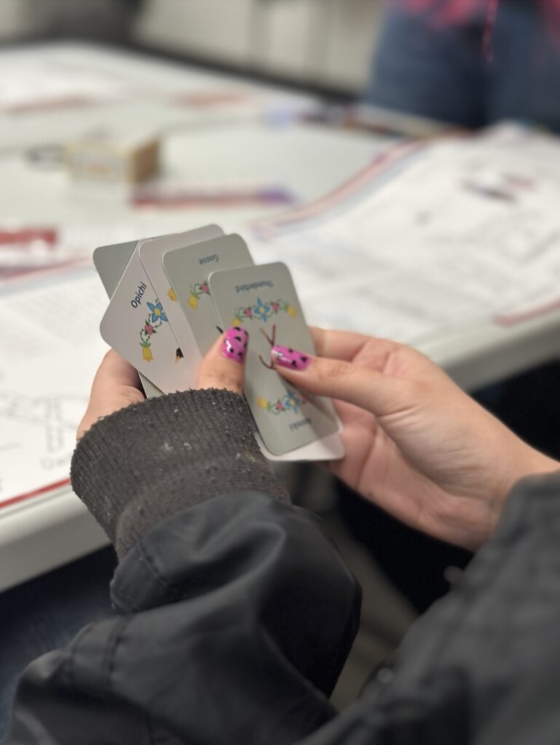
**Identify whichever of the wooden block on table and the card with floral illustration at x=268, y=329 lies farther from the camera.**
the wooden block on table

**Range to the gray knit sweater cuff? No need to be exact. Write numbers in words.**
fifty centimetres

**Which is the longer object end to end, the wooden block on table or the card with floral illustration at x=268, y=329?**
the card with floral illustration

**I'm wondering how far the card with floral illustration at x=268, y=329 is from the gray knit sweater cuff at x=167, y=461. No need to be exact. Write numbers in words.**
thirteen centimetres

